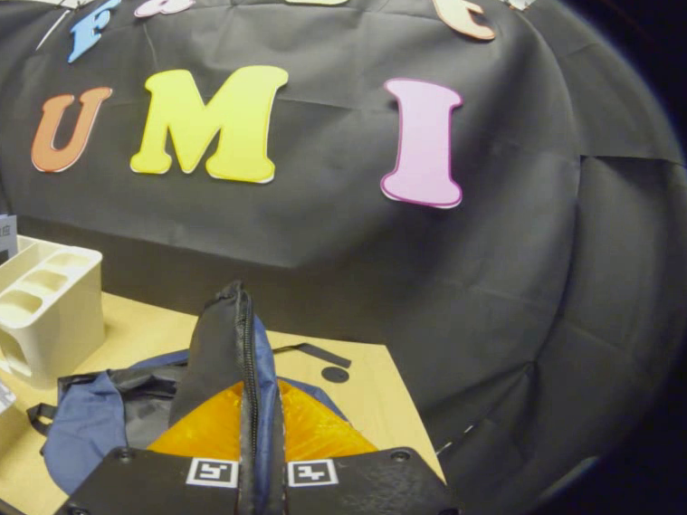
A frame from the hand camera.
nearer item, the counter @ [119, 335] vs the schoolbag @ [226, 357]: The schoolbag
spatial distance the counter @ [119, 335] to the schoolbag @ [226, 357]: 48.9 cm
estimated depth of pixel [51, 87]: 47.1 cm
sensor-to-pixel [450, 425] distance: 68.8 cm
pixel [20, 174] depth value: 50.6 cm
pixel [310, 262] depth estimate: 58.6 cm
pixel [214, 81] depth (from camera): 52.7 cm
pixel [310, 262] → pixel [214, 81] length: 51.7 cm
